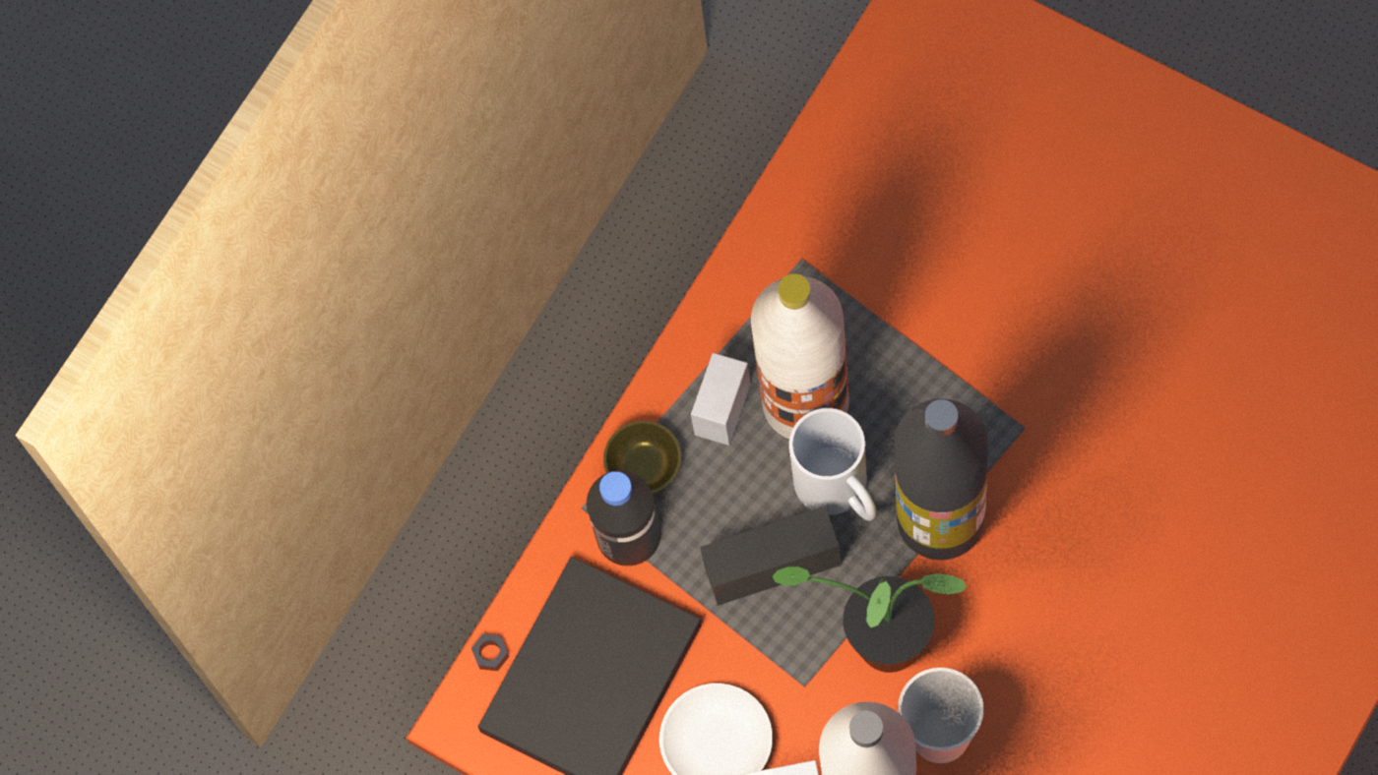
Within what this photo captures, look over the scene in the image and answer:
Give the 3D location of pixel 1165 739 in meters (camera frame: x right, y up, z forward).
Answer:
(0.465, -0.343, 3.383)

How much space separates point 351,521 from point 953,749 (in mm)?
940

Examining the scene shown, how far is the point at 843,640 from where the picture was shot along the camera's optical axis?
3.436 meters

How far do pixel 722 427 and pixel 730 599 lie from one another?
0.563ft

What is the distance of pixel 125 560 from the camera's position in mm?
3382

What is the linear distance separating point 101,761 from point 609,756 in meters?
0.926

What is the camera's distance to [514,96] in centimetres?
375.4

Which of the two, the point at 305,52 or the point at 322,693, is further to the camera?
the point at 322,693

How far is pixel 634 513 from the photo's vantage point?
132.51 inches

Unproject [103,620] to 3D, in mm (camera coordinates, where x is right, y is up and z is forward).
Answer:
(-697, -277, 4138)

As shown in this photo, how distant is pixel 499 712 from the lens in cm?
341.0

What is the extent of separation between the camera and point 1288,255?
3.546 metres

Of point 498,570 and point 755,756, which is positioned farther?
point 498,570

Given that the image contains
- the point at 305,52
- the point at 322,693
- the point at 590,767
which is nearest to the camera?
the point at 305,52

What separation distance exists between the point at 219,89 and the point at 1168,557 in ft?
4.951

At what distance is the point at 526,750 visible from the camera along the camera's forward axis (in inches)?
133.71

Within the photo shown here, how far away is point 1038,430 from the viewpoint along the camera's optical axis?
3.500m

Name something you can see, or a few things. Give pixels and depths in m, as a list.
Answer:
- bottle (867, 742): 3.084 m
